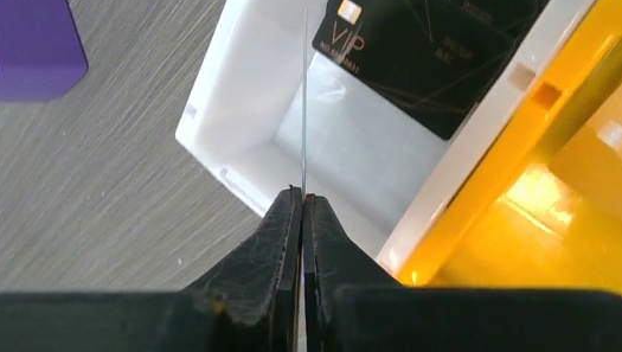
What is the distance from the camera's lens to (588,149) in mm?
205

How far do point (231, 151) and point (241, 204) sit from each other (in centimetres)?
7.3

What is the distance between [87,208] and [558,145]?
0.370 m

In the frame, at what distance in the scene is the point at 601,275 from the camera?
232mm

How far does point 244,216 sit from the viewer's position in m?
0.342

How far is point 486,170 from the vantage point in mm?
172

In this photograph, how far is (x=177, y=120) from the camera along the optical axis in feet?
1.163

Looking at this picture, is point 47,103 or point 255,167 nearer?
point 255,167

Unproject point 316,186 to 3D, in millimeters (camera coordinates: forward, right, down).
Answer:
(299, 3, 6)

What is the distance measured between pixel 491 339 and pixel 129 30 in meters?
0.374

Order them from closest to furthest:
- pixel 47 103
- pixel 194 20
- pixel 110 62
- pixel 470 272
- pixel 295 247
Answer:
pixel 295 247, pixel 470 272, pixel 194 20, pixel 110 62, pixel 47 103

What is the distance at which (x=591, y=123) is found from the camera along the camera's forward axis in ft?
0.660

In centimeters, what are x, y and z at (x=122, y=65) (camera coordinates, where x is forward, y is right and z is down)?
(37.1, -13.8, -8.1)

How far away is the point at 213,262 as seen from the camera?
368 mm

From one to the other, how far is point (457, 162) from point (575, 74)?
46 millimetres

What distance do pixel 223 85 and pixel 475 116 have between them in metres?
0.114

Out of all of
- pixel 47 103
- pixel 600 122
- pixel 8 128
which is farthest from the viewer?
pixel 8 128

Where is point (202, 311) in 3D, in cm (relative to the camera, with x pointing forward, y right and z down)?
(3.5, -0.7, 0.9)

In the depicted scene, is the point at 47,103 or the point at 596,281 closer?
the point at 596,281

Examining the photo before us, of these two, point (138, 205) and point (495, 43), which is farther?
point (138, 205)

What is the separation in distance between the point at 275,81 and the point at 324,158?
5.5cm

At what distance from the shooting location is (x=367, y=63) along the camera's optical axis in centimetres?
24.7

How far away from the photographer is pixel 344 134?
28.5 centimetres
